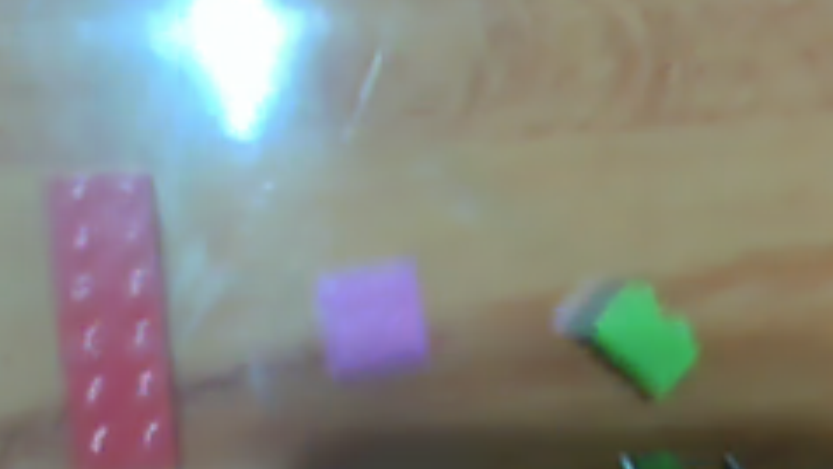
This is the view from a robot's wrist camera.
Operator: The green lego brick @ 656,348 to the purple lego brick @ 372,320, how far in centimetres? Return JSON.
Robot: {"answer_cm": 4.5}
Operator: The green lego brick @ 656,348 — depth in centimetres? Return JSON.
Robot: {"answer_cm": 24.9}
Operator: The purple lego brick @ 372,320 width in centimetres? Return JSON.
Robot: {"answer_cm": 1.5}
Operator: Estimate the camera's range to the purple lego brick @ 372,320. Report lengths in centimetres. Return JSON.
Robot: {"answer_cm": 24.9}
